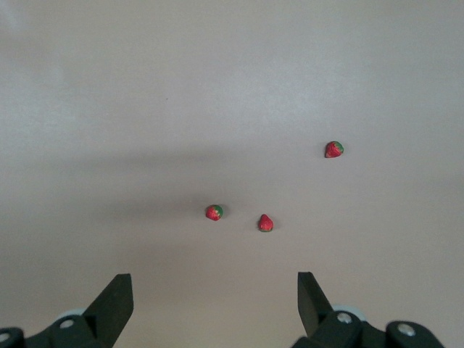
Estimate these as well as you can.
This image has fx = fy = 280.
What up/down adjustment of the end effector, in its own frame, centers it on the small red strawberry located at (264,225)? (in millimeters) 92 millimetres down
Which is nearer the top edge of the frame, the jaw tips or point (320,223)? point (320,223)
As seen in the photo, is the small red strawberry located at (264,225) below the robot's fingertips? no
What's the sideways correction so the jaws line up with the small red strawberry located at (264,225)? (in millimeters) 79 millimetres to the right
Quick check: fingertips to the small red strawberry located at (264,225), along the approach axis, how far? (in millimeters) 410 millimetres
